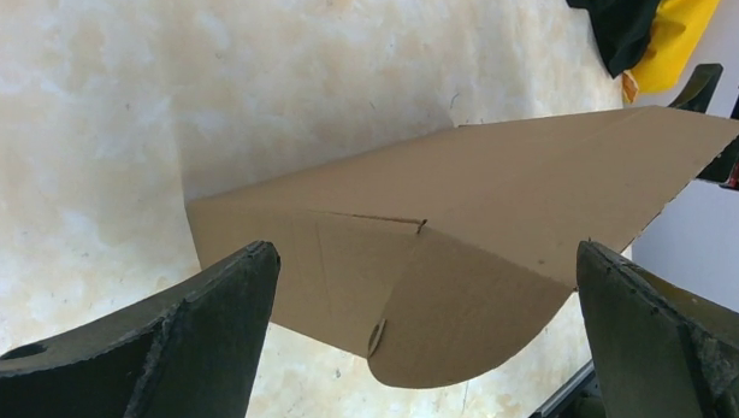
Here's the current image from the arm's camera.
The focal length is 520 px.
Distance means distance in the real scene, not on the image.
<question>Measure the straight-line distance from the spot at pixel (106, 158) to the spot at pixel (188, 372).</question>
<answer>223 millimeters</answer>
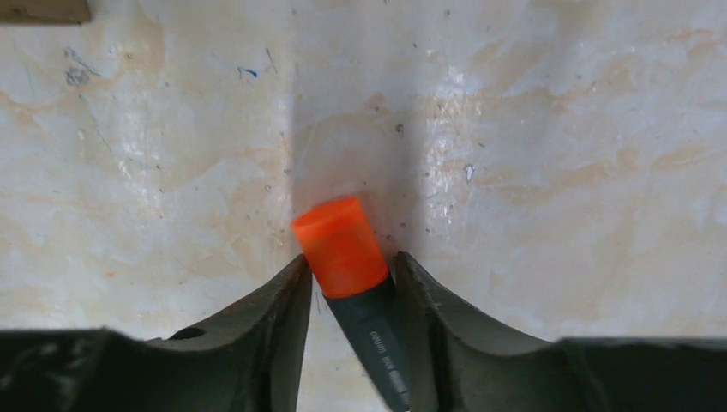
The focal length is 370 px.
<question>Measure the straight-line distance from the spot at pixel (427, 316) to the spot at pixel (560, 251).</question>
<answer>92 millimeters</answer>
